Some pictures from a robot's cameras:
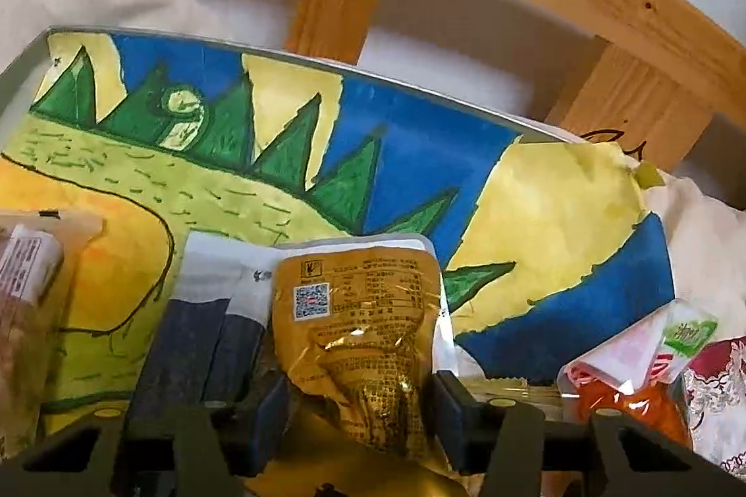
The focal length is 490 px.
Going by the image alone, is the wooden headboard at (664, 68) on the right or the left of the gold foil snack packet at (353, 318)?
Right

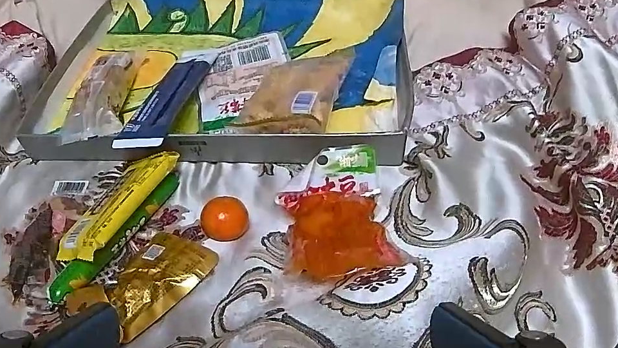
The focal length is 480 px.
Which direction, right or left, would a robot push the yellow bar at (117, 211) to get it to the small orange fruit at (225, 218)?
Right

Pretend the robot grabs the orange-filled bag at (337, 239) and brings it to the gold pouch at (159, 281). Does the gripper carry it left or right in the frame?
Left

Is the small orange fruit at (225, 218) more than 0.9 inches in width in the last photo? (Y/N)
Y

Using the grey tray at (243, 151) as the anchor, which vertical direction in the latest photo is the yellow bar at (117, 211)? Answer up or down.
Down

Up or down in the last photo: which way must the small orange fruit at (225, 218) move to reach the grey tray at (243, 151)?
Up

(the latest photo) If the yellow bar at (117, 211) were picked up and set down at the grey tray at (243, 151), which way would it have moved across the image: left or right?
Right

